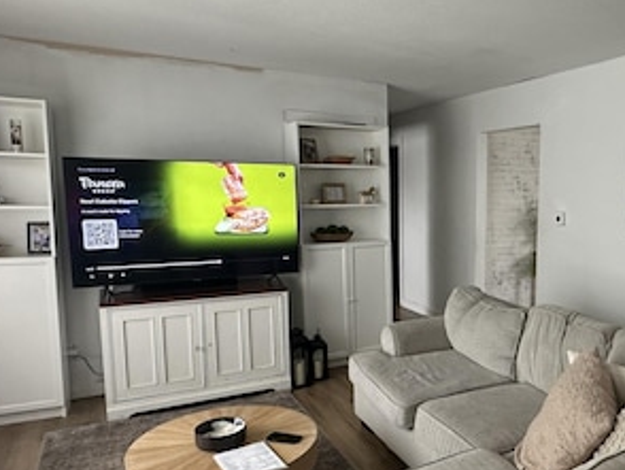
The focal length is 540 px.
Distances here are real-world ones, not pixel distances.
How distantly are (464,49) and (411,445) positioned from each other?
2417 mm

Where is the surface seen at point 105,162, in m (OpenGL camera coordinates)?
(-1.22, 0.44, -3.88)

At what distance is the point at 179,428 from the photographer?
2.61m

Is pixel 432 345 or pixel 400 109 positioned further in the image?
pixel 400 109

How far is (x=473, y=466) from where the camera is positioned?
180 centimetres

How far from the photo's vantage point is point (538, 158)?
4433 mm

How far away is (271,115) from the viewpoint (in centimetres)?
449

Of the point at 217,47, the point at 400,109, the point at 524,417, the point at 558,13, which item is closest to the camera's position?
the point at 524,417

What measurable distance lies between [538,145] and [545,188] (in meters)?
0.59

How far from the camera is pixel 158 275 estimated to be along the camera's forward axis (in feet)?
13.2

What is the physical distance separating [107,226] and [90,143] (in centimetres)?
65

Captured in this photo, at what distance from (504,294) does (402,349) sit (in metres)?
2.13

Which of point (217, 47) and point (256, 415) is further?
point (217, 47)

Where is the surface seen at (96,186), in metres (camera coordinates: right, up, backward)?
(-1.27, 0.29, -3.89)

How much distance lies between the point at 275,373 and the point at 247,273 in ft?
2.48

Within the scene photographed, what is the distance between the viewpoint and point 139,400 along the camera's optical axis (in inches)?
150

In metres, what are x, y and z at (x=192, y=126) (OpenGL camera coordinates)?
(-0.79, 0.77, -4.35)

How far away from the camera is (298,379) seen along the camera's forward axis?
414cm

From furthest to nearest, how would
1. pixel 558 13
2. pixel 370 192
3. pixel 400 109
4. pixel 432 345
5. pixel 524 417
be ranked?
pixel 400 109 → pixel 370 192 → pixel 432 345 → pixel 558 13 → pixel 524 417

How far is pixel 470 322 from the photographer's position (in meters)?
2.96

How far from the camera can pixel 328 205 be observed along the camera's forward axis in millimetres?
4470

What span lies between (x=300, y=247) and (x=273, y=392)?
110 cm

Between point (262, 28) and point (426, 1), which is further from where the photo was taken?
point (262, 28)
